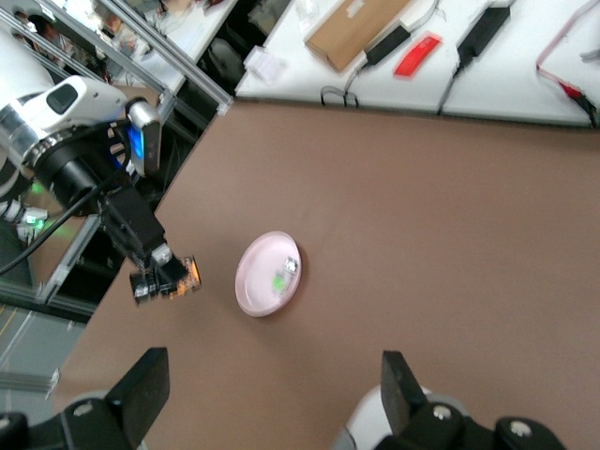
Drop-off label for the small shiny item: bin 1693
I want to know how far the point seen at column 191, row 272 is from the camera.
around 47.3 cm
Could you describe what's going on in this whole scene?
A robot arm with a dark gripper reaches in from the left over a brown tabletop, where a small pink plate holds a little shiny, clear-looking item with a green spot. Two black gripper fingers show at the bottom edge. Behind the table are metal framing and a white surface with cables, black adapters and a cardboard-coloured box.
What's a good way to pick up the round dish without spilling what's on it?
Grip the rim gently and keep it level.
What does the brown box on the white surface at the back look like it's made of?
Cardboard
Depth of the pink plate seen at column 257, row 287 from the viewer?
around 78.1 cm
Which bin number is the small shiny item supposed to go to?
Bin 1693
